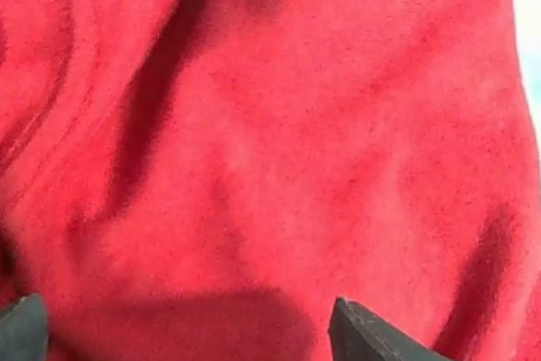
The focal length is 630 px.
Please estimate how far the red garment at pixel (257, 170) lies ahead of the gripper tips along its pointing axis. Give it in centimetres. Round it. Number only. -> 3
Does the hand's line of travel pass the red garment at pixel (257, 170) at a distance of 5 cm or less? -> Yes
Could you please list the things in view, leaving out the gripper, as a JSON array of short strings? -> ["red fabric item", "pale background surface"]
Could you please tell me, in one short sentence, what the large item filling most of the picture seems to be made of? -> It seems to be made of soft fabric.
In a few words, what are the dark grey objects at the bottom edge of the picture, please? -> The gripper's finger tips
